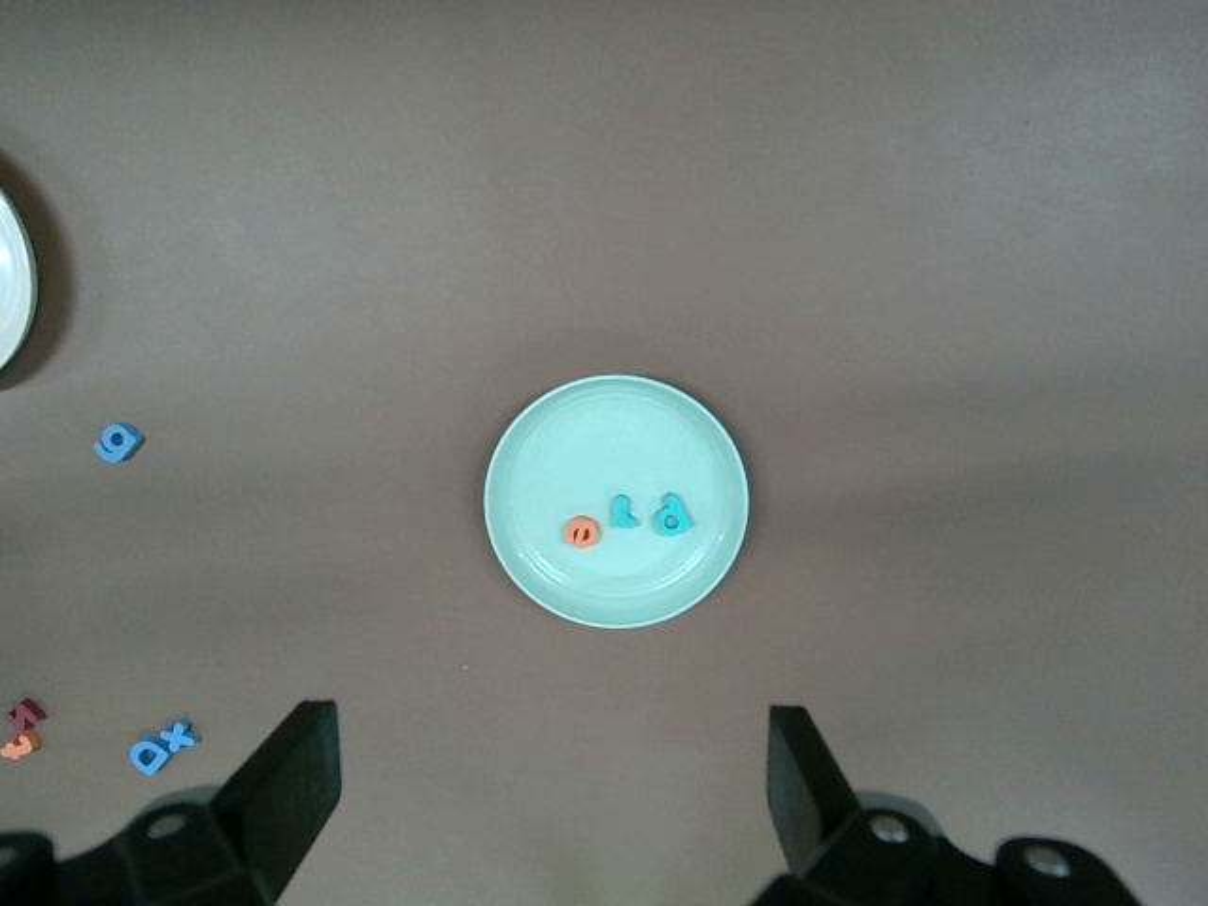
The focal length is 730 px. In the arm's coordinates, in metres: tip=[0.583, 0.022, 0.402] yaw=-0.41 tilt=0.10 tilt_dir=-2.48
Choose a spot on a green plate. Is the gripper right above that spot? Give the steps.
Green plate: pixel (616, 418)
Where the gripper would land: (614, 426)
Error right in the picture ≈ 0.002 m
Error up in the picture ≈ 0.006 m
Picture right, in the arm's axes = (cos(yaw), sin(yaw)) = (cos(-0.41), sin(-0.41)) = (0.917, -0.399)
Picture up, in the arm's axes = (-sin(yaw), cos(yaw)) = (0.399, 0.917)
Move = error right × picture right + error up × picture up = 0.002 × (0.917, -0.399) + 0.006 × (0.399, 0.917) = (0.004, 0.005) m
New position = tip + move = (0.583, 0.022) + (0.004, 0.005) = (0.587, 0.027) m
Distance to move = √(0.004² + 0.005²) = 0.006 m
Lined up (within 0.02 m)? 0.006 < 0.02, so yes
